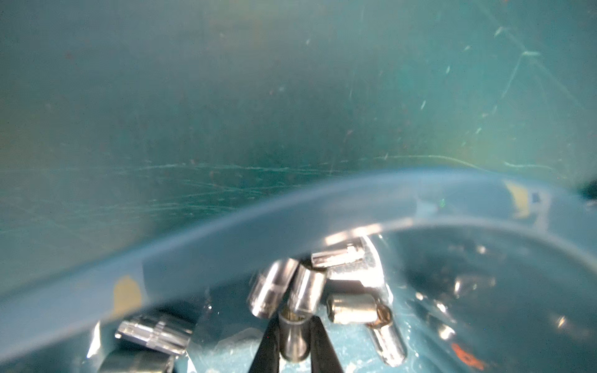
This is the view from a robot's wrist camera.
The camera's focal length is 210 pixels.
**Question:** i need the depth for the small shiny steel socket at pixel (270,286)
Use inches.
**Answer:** Around 3.2 in.

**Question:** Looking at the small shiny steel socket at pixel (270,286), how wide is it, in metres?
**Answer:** Around 0.012 m.

